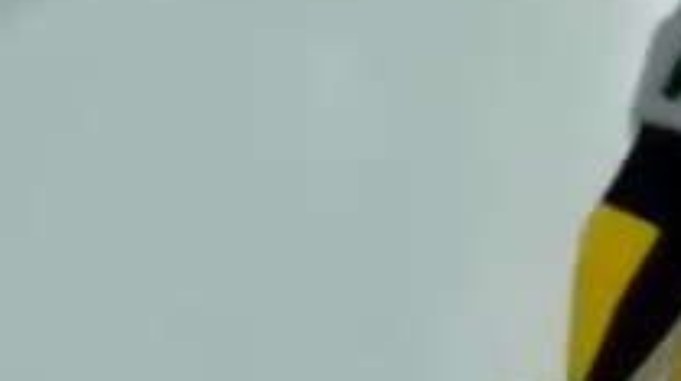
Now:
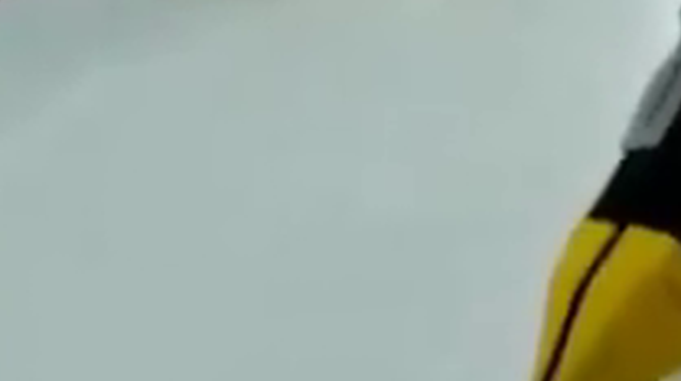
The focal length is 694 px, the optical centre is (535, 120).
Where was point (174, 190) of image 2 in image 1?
[154, 94]
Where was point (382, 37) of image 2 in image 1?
out of view
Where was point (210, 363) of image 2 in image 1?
[180, 267]
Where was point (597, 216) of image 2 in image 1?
moved
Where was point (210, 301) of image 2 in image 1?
[185, 203]
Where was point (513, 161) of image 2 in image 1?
[521, 76]
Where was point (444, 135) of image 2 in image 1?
[447, 49]
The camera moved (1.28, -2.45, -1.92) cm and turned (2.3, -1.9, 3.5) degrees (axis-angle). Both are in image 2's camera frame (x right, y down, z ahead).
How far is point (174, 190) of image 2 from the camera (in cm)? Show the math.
In image 1: (154, 94)
Lens distortion: too large to triangulate
Depth ≈ 30.6 cm
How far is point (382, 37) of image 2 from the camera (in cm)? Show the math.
In image 1: out of view, so can't triangulate
Depth ≈ 44.8 cm
